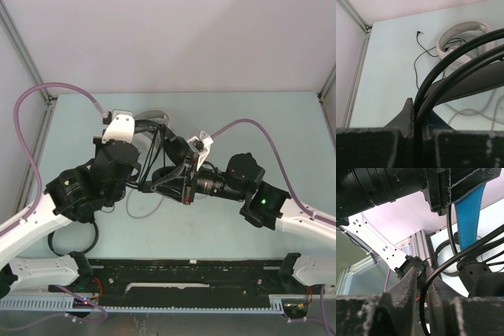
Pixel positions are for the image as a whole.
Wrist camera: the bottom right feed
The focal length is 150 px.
How much do the fingers need to go left or right to get in line with the blue-lined headband seen at [468, 213]?
[1] left by 5.9 cm
[2] right by 5.9 cm
-> [2] right by 5.9 cm
The ear cups seen at [499, 287] closer than 20 cm to the fingertips?
[1] Yes
[2] No
-> [1] Yes
How far does the hand have to reach forward to get level with the blue-lined headband seen at [468, 213]?
[1] 7.7 cm
[2] 5.3 cm
-> [1] 7.7 cm
